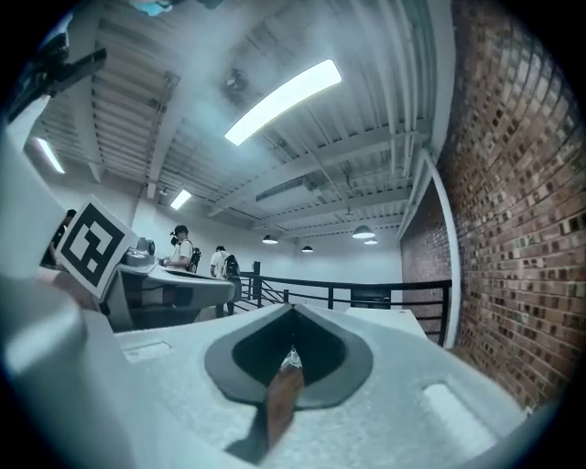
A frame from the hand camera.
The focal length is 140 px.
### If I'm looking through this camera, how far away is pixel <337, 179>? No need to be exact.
262 centimeters

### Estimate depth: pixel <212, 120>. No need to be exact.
142 centimeters

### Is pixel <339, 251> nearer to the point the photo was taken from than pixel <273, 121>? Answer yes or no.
no

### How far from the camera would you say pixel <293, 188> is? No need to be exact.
268 centimeters

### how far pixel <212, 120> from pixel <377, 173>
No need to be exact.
275 centimeters

